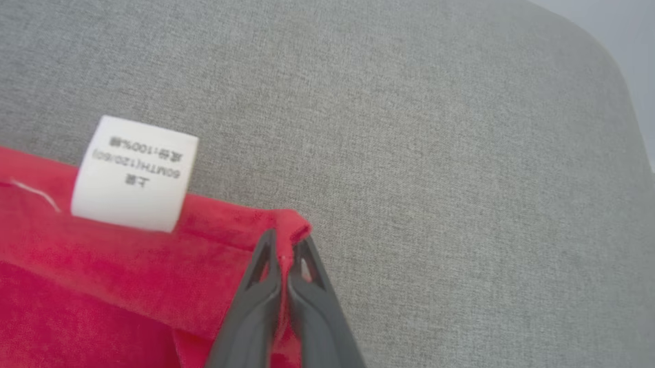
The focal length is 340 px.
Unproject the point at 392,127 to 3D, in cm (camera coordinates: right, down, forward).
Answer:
(3.7, -3.1, 20.0)

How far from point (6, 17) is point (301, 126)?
0.509 feet

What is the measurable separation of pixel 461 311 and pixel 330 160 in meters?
0.101

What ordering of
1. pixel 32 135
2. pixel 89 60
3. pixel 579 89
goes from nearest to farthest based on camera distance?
pixel 32 135
pixel 89 60
pixel 579 89

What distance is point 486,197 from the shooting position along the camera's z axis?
0.202m

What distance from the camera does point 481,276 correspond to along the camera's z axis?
17.9cm

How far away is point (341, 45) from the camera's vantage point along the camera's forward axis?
0.704 ft

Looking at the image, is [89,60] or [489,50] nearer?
[89,60]

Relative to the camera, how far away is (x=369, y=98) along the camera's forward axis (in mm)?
204

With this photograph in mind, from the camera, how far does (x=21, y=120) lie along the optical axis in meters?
0.138

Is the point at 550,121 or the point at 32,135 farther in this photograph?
the point at 550,121

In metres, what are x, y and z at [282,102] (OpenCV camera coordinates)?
(-0.024, -0.043, 0.183)

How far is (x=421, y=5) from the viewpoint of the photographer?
26.3 centimetres

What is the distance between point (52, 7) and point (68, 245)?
0.128m

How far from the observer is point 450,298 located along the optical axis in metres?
0.168

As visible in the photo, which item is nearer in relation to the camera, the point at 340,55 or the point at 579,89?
the point at 340,55

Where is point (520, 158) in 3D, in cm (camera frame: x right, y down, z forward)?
(12.1, -1.5, 22.5)

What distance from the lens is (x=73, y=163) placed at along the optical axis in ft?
0.449

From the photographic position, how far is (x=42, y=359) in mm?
106

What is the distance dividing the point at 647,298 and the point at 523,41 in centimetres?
20.5

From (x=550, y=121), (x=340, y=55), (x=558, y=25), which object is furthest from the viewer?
(x=558, y=25)

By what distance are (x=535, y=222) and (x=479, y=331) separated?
0.263 feet

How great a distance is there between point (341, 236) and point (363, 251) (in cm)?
1.3
